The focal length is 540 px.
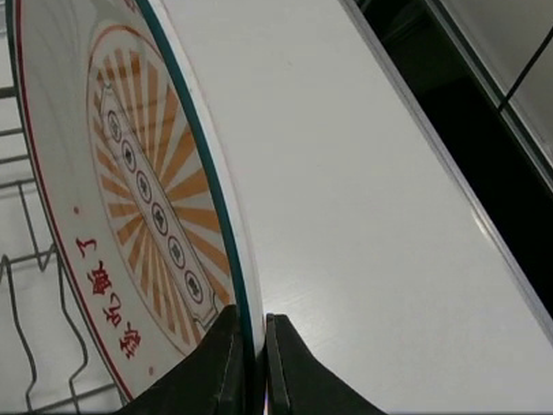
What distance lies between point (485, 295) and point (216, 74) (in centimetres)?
33.5

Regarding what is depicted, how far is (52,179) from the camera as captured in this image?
0.254 metres

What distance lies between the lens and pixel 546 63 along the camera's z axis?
666mm

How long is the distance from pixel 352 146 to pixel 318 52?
11.2 centimetres

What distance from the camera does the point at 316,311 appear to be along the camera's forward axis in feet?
1.507

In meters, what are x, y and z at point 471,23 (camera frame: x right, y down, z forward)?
(0.258, -0.242, 0.736)

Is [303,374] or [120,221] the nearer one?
[303,374]

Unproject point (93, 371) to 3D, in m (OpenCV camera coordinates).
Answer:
(-0.137, 0.123, 0.390)

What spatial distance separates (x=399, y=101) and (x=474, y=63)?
0.216m

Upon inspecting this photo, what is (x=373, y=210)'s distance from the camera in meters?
0.517

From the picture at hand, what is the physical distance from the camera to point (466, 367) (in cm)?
48.0

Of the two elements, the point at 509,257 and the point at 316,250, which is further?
the point at 509,257

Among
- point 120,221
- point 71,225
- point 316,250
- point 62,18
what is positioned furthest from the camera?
point 316,250

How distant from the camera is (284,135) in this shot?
52.1 cm

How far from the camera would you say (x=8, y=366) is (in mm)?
375

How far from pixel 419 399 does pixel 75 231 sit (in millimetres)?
334

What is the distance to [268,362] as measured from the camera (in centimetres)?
11.5

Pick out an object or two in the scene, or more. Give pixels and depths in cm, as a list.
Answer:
- orange plate (135, 174): 19.0 cm
